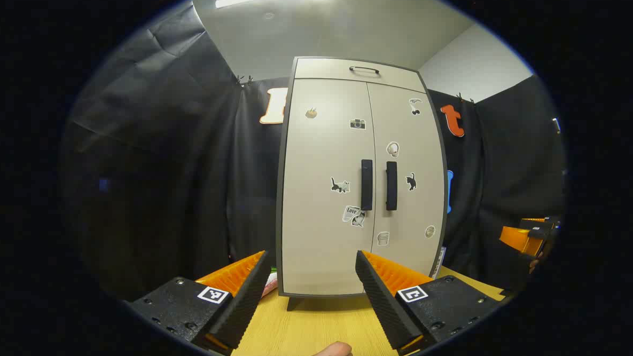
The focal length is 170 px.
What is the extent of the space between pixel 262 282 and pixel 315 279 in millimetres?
384

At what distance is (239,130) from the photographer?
90.6cm

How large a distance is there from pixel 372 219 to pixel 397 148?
23.3cm

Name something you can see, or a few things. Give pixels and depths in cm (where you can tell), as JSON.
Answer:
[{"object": "yellow wooden table", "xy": [313, 325]}, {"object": "beige double-door shoe cabinet", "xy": [361, 181], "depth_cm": 43.7}]

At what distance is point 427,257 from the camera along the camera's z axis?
1.295ft

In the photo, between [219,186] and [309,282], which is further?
[219,186]

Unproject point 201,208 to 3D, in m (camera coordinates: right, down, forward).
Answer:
(-0.523, 0.158, 0.642)

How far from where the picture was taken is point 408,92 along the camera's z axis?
0.466 m

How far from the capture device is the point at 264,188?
34.39 inches

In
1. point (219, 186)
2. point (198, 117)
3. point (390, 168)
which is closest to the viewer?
point (390, 168)

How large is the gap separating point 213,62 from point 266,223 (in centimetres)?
101.7

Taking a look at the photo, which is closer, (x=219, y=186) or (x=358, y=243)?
(x=358, y=243)

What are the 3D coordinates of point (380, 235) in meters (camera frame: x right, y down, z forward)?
(0.174, 0.175, 0.416)

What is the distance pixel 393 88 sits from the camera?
471 millimetres

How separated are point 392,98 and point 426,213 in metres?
0.422

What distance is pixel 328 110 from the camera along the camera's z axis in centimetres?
46.7

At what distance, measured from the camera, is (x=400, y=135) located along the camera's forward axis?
1.465 feet

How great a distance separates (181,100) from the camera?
0.433m
